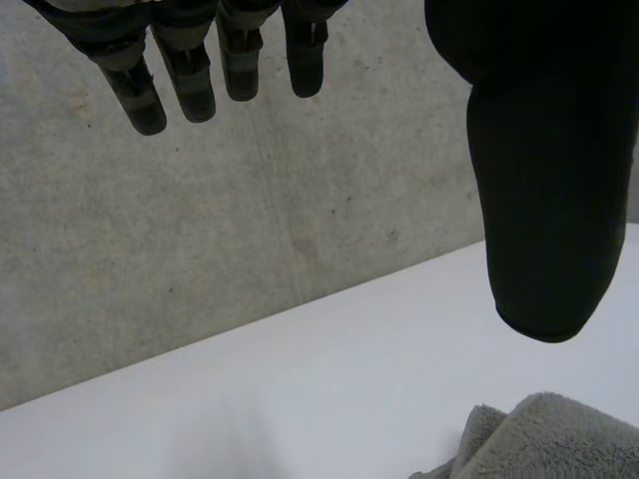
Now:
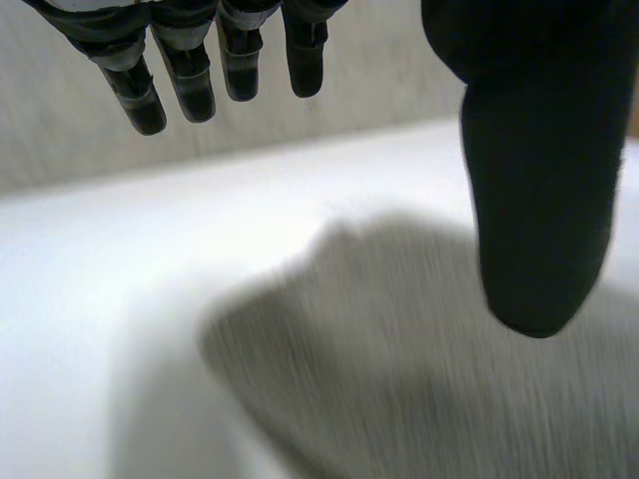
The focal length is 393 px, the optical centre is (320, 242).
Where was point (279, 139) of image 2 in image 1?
[364, 271]
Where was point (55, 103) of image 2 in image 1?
[178, 273]
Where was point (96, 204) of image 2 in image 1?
[215, 359]
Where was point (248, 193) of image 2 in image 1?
[349, 333]
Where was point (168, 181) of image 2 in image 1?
[272, 327]
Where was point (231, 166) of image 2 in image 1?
[325, 304]
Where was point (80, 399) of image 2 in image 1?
out of view
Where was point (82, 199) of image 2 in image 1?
[201, 354]
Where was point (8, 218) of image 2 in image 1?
[143, 381]
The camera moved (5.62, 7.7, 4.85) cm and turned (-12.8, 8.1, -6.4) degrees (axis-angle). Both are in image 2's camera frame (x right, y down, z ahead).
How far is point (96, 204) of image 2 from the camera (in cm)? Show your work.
In image 1: (215, 359)
Lens distortion: small
Corrected for the turn = (215, 359) rotated by (12.8, -8.1, 6.4) degrees = (150, 256)
Disparity in x = 150 − 96 = 54 px
Pixels from centre = 150 − 320 = -170 px
Depth = (focal length × move right − pixels from centre × move ahead) / disparity = (393 × 5.62 − (-170) × 4.85) / 54 = (2208.66 − (-824.5)) / 54 = 3033.16 / 54 = 56.2 cm
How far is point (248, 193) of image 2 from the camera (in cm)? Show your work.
In image 1: (349, 333)
Lens distortion: small
Corrected for the turn = (349, 333) rotated by (12.8, -8.1, 6.4) degrees = (288, 243)
Disparity in y = 243 − 193 = 50 px
Pixels from centre = 243 − 242 = 1 px
Depth = (focal length × move down − pixels from centre × move ahead) / disparity = (393 × 7.7 − 1 × 4.85) / 50 = (3026.1 − 4.85) / 50 = 3021.25 / 50 = 60.4 cm
